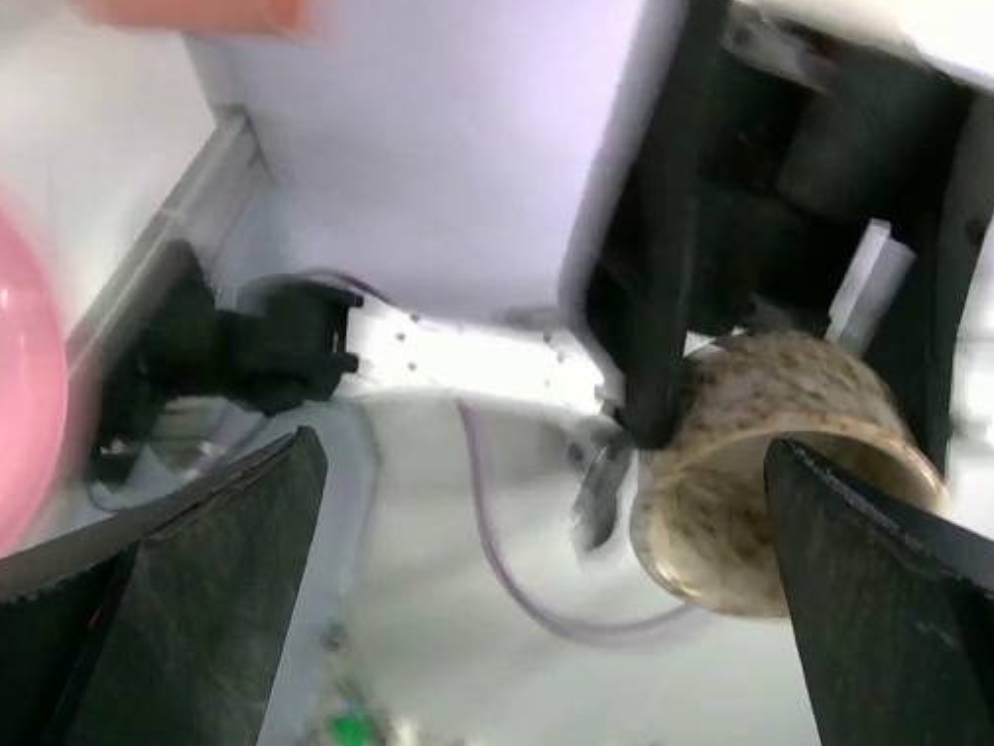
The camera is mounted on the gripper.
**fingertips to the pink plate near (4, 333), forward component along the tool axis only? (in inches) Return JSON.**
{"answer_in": 6.7}

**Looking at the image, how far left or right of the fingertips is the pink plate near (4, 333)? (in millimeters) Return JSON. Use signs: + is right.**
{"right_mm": -285}

